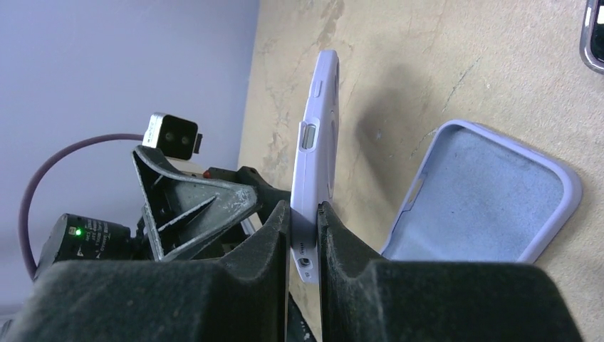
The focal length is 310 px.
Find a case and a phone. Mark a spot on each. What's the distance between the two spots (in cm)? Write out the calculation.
Case: pixel (493, 196), depth ~ 15.9 cm
Phone: pixel (320, 125), depth ~ 15.4 cm
Offset in the image plane ~ 9.7 cm
Depth offset = 15.9 - 15.4 = 0.5 cm
Distance = sqrt(offset in the image plane**2 + depth offset**2) = sqrt(9.7**2 + 0.5**2) = 9.7 cm
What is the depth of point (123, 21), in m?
0.507
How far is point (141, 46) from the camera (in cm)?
52.8
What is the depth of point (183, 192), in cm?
22.7
